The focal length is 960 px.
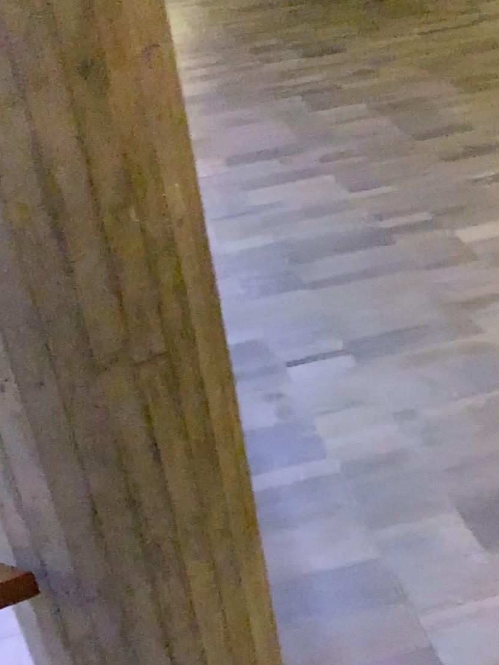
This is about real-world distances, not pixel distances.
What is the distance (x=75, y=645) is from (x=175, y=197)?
874 mm

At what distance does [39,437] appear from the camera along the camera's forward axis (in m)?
1.55

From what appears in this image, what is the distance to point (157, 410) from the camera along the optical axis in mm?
1564

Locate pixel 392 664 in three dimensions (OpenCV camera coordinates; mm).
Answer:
(401, 930, 2635)

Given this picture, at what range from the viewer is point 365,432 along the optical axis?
3677 mm

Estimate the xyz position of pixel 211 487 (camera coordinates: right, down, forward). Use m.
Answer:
(-0.07, 0.28, 1.75)

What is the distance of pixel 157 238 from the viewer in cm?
148

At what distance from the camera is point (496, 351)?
4.08 meters

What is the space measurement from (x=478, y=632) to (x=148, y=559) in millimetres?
1397

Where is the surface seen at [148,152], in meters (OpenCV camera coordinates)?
(-0.15, -0.27, 1.45)

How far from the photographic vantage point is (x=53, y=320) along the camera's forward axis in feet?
4.77

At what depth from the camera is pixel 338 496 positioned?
335cm

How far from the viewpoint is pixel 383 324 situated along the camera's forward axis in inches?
175

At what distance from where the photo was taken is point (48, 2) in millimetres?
1274
